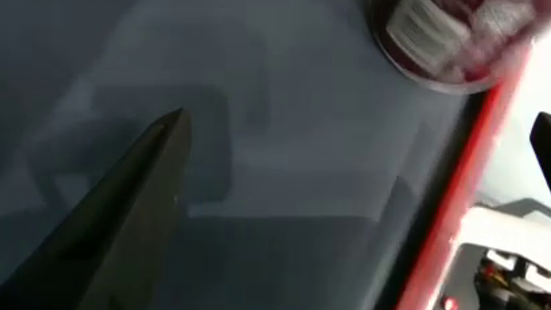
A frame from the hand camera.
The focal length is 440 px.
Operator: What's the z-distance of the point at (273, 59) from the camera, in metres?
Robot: approximately 0.183 metres
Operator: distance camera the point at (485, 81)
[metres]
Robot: approximately 0.166 metres
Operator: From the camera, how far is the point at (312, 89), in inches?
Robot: approximately 7.1 inches
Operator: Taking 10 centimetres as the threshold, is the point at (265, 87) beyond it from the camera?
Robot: yes
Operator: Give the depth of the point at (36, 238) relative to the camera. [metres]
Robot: approximately 0.167 metres
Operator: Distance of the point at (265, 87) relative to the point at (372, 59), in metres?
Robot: approximately 0.047 metres
